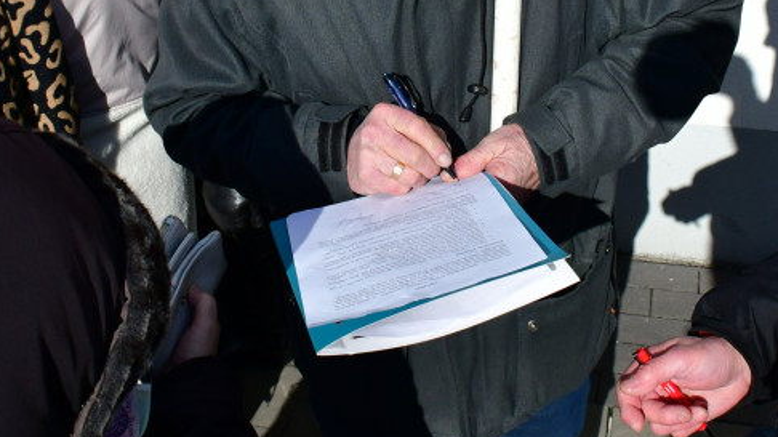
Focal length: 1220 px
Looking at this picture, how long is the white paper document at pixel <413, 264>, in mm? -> 260
